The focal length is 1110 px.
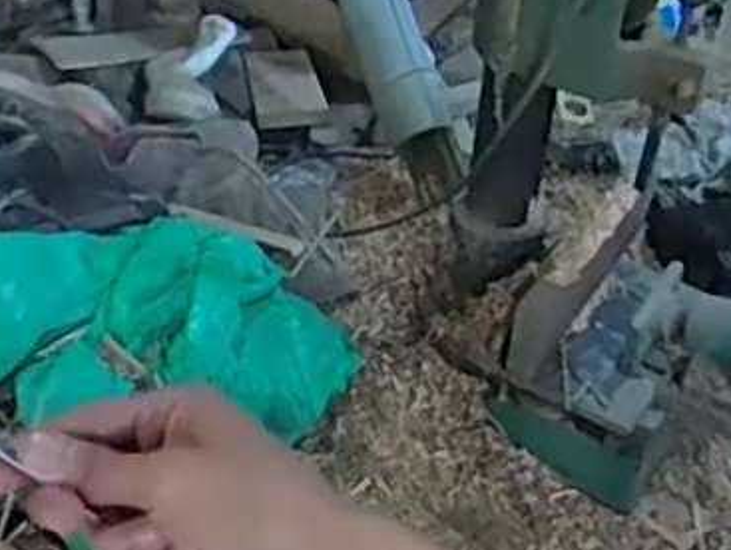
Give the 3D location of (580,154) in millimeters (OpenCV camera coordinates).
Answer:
(281, -156, 1460)

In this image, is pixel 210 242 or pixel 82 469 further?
pixel 210 242

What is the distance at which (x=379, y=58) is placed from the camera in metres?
1.364

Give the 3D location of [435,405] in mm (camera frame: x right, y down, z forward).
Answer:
(70, 132, 1109)

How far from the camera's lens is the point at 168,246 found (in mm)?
1064

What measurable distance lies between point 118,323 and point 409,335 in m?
0.300

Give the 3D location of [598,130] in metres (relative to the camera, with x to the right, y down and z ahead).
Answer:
(0.348, -0.213, 1.669)

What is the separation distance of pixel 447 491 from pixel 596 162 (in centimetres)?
57.5

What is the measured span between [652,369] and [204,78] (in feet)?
2.588

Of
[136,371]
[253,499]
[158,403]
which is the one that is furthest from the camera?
[136,371]

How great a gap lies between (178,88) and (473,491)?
0.715 m

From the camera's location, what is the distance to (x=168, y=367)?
1012 millimetres

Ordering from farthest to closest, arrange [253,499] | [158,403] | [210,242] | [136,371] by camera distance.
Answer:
1. [210,242]
2. [136,371]
3. [158,403]
4. [253,499]

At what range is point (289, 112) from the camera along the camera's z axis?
1565mm

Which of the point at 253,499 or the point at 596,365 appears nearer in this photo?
the point at 253,499

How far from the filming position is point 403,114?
4.498 feet

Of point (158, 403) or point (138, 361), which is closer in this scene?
point (158, 403)

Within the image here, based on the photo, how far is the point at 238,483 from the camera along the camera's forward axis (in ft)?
1.224

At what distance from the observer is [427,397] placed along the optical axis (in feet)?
3.659

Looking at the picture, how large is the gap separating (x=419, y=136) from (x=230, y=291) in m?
0.410

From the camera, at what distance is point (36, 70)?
1.588 m

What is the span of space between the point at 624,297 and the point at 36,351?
55.7 cm

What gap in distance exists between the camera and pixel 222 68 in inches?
62.25
